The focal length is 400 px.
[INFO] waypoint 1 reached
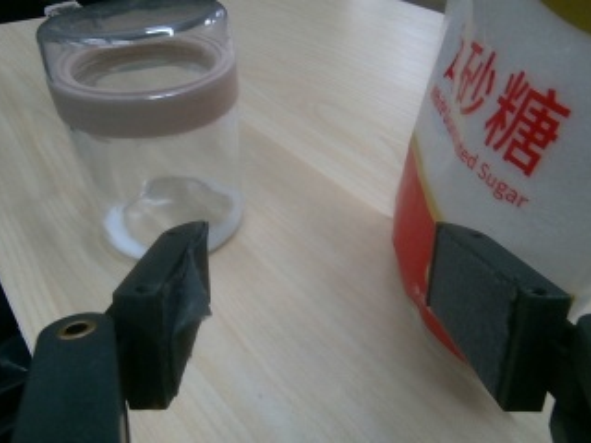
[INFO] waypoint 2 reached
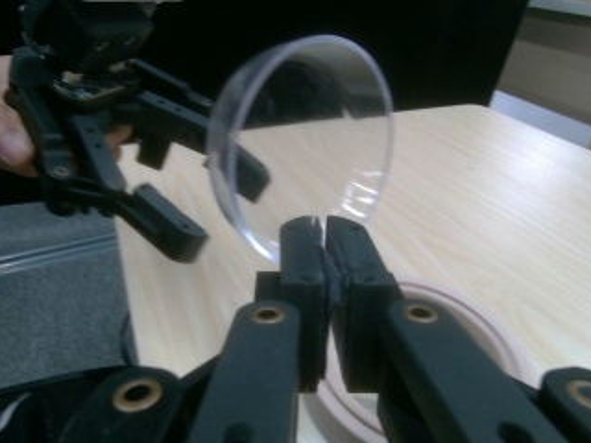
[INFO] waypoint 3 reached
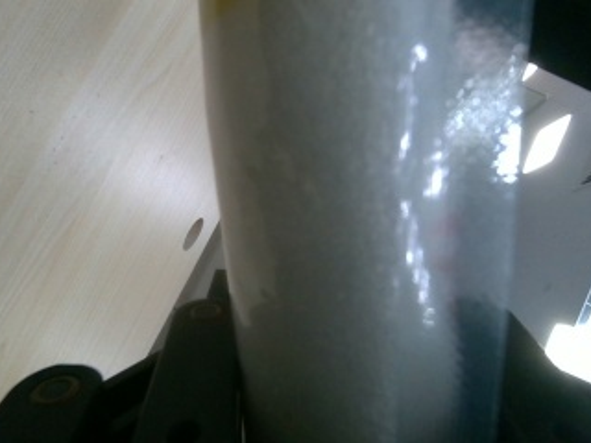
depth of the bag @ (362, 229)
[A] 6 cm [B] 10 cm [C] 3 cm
A
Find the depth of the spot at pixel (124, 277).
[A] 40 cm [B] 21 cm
A
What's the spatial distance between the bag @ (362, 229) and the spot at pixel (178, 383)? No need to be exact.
4 cm.
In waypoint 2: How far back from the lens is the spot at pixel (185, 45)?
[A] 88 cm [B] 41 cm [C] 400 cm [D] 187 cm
A
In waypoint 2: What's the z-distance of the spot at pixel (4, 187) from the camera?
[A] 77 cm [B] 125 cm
B
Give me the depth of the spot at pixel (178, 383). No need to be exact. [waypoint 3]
6 cm.
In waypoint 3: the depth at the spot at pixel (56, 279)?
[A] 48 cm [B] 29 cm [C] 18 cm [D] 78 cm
B
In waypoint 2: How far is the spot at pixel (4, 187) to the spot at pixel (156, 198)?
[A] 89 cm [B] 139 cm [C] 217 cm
B
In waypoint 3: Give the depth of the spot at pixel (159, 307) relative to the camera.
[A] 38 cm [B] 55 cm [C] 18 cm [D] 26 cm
B
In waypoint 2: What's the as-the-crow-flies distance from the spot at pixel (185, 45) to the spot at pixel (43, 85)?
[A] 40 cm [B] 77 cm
B
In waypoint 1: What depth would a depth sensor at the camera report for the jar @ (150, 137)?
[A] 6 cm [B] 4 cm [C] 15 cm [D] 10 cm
C
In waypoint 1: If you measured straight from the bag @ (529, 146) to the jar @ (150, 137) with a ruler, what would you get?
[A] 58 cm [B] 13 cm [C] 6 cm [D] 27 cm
B
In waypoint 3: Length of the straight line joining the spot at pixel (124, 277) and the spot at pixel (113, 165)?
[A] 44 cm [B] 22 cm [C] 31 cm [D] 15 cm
D
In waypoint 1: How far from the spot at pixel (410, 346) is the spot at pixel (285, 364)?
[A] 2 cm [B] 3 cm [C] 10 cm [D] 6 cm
D
